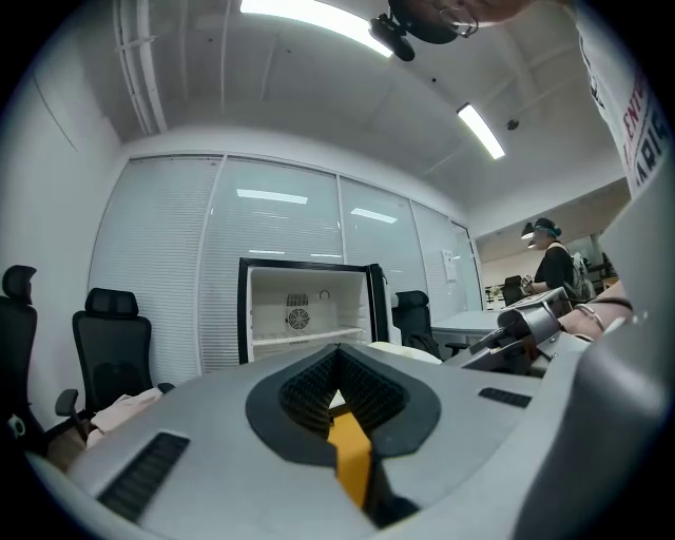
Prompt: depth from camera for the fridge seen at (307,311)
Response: 61.3 cm

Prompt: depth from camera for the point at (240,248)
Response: 97.0 cm

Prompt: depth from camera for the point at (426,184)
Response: 238.8 cm

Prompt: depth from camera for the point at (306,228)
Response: 121.5 cm

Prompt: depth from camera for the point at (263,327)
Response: 52.1 cm

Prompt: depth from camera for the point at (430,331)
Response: 131.3 cm

